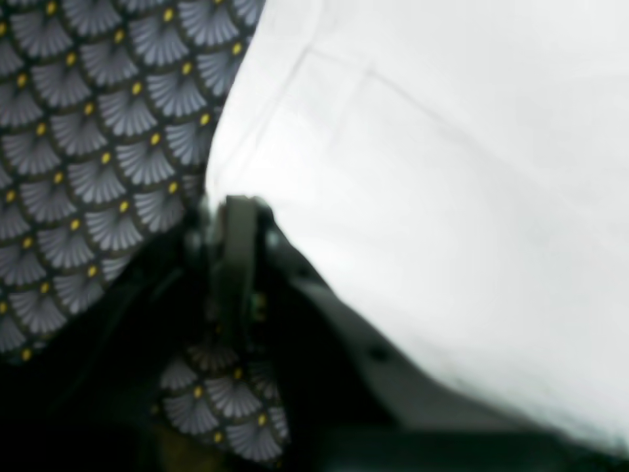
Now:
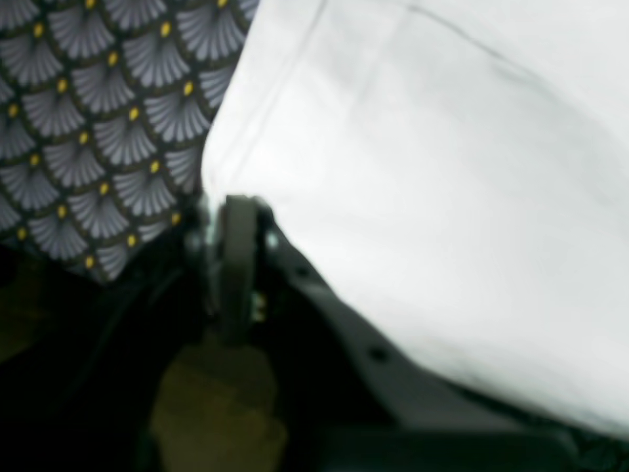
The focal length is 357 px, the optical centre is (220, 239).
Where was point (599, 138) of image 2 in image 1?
[449, 271]
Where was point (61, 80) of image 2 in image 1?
[8, 192]
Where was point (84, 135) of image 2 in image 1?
[26, 241]
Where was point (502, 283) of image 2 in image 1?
hidden
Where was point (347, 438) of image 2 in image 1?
on the gripper
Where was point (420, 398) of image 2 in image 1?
on the gripper
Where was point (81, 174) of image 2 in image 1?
[21, 276]
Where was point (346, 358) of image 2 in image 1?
on the gripper
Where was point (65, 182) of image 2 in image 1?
[6, 282]
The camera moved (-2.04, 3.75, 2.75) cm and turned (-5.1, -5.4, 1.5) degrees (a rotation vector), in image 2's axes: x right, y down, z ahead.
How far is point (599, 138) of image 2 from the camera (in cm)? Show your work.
Same point in image 1: (449, 271)
Lens distortion: too large to triangulate
Depth by eye ≈ 13.9 cm
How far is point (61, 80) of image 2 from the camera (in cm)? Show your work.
Same point in image 1: (8, 192)
Lens distortion: small
Corrected for the turn = (8, 192) rotated by (5.1, 5.4, -1.5) degrees = (47, 167)
Disparity in y = 167 - 80 = 87 px
Pixels from centre = 167 - 239 = -72 px
Depth = (focal length · move down - pixels from centre · move ahead) / disparity = (357 · 3.75 - (-72) · 2.75) / 87 = (1338.75 - (-198)) / 87 = 1536.75 / 87 = 17.7 cm
